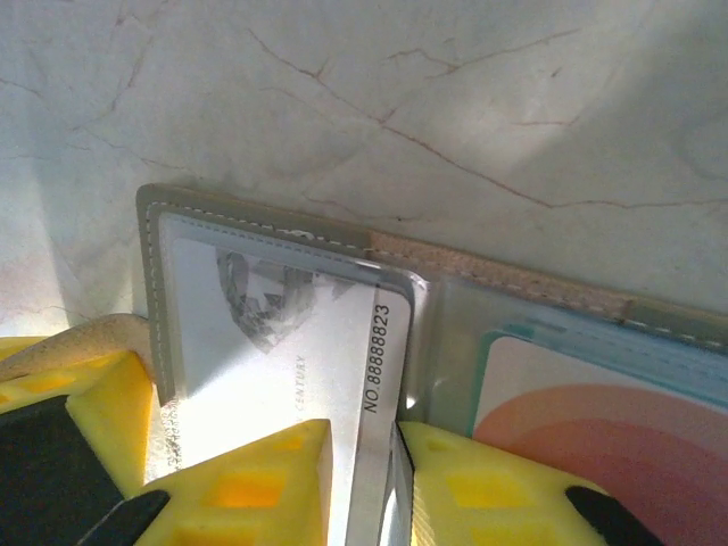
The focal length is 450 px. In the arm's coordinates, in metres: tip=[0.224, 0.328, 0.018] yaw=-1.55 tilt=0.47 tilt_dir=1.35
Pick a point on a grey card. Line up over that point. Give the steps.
Grey card: at (283, 354)
Spot straight below the gripper: (372, 433)
Offset right in the image ≈ -0.021 m
Offset up in the image ≈ 0.014 m
Image right, in the arm's axes = (cos(yaw), sin(yaw)) = (cos(-1.55), sin(-1.55)) = (0.021, -1.000)
Image up, in the arm's axes = (-sin(yaw), cos(yaw)) = (1.000, 0.021)
Move = offset right × image right + offset up × image up = -0.021 × (0.021, -1.000) + 0.014 × (1.000, 0.021) = (0.014, 0.021) m
New position = tip + move = (0.224, 0.328) + (0.014, 0.021) = (0.238, 0.349) m
Length of the move = √(0.014² + 0.021²) = 0.025 m
Lined up already (within 0.02 m)? 0.025 ≥ 0.02, so no
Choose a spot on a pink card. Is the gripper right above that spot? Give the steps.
Pink card: at (603, 427)
Spot straight below the gripper: (372, 433)
Offset right in the image ≈ 0.042 m
Offset up in the image ≈ 0.016 m
Image right, in the arm's axes = (cos(yaw), sin(yaw)) = (cos(-1.55), sin(-1.55)) = (0.021, -1.000)
Image up, in the arm's axes = (-sin(yaw), cos(yaw)) = (1.000, 0.021)
Move = offset right × image right + offset up × image up = 0.042 × (0.021, -1.000) + 0.016 × (1.000, 0.021) = (0.017, -0.042) m
New position = tip + move = (0.224, 0.328) + (0.017, -0.042) = (0.241, 0.286) m
Length of the move = √(0.017² + (-0.042)²) = 0.045 m
Lined up (within 0.02 m)? 0.045 ≥ 0.02, so no
